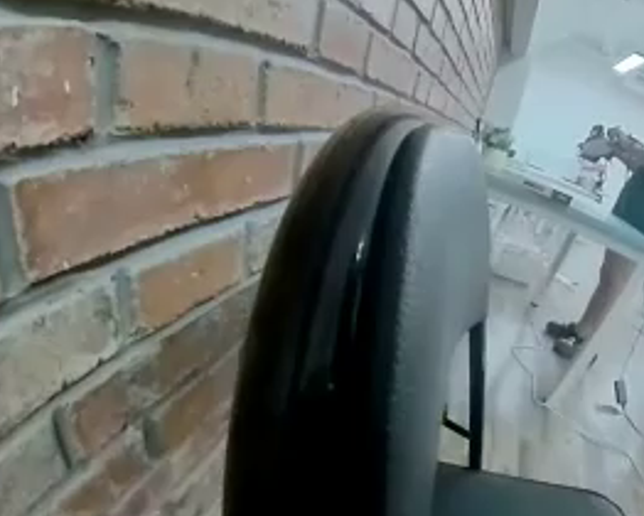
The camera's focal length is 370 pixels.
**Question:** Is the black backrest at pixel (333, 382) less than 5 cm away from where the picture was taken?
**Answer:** no

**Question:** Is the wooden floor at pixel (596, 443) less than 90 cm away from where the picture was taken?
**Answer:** no

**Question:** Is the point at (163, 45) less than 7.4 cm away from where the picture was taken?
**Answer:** no

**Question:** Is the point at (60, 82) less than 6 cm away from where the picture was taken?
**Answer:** no

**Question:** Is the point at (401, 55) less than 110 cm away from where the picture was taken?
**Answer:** yes

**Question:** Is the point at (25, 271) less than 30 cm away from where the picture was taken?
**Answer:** yes

